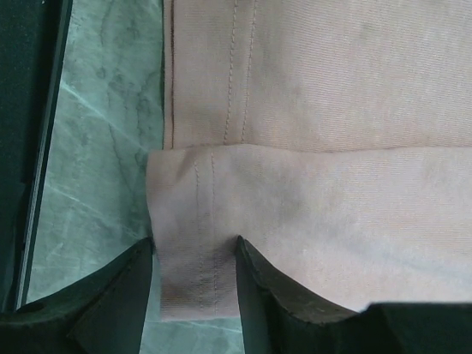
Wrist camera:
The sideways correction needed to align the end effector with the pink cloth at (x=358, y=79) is 6 centimetres to the right.
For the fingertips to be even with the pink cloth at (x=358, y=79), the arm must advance 3 centimetres.
